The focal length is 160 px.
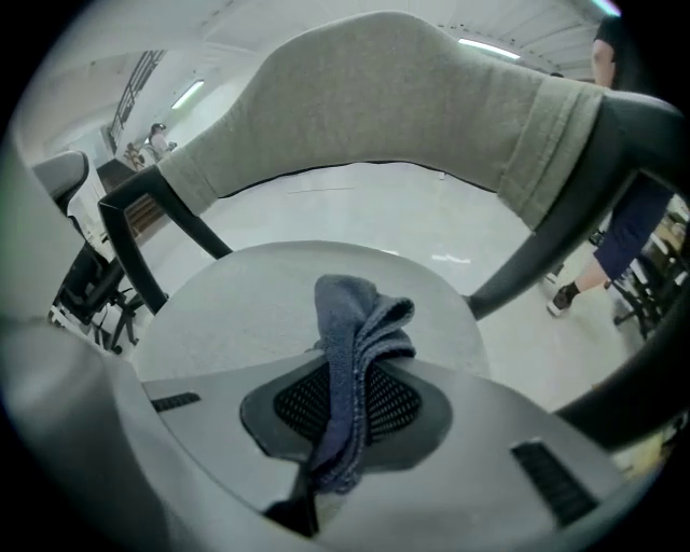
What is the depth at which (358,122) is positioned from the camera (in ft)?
0.577
